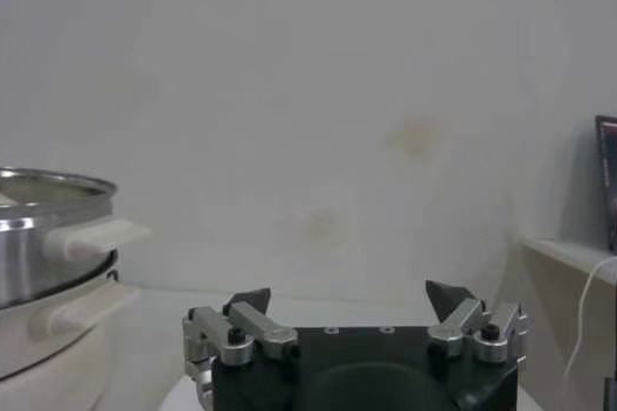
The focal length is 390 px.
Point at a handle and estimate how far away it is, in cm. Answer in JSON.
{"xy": [76, 243], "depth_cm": 29.1}
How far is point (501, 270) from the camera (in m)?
0.77
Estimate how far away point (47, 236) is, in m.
0.29
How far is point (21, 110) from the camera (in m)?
0.64
